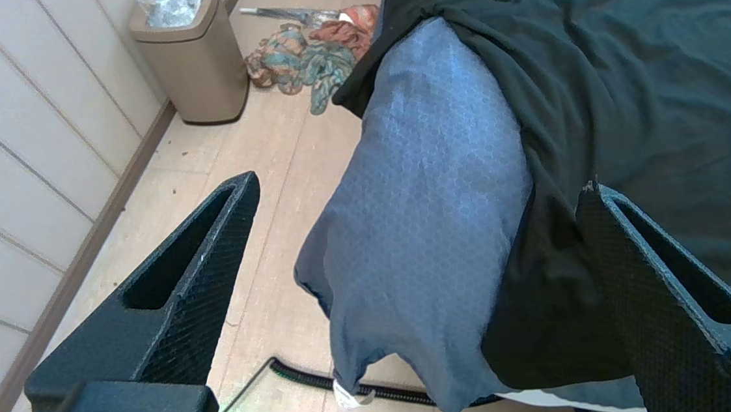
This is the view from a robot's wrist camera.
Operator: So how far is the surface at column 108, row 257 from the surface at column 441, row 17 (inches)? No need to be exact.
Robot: About 36 in.
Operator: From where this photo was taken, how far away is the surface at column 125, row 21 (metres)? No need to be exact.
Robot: Looks like 1.01 m.
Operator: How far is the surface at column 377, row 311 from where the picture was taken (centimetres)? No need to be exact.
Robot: Somewhere near 35 cm.
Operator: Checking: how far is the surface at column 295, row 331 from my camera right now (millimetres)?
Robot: Looks like 864 mm.
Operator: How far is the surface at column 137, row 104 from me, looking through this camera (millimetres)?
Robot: About 1091 mm.
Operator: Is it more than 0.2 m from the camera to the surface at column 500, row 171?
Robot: Yes
